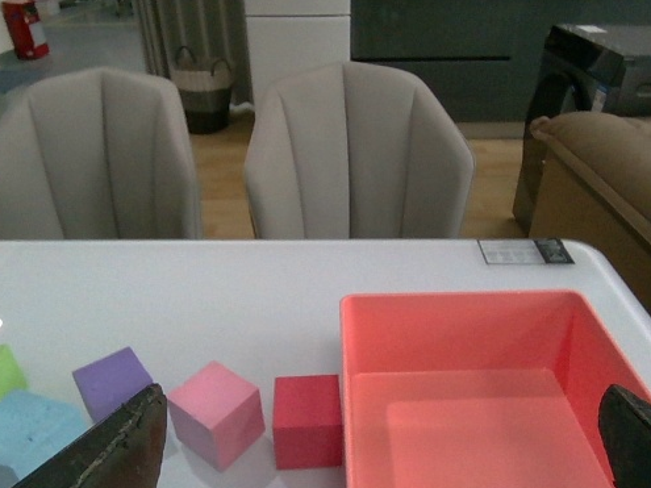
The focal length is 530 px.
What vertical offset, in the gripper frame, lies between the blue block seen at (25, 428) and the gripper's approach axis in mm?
down: 248
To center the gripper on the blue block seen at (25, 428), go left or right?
left
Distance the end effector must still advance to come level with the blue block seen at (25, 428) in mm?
233
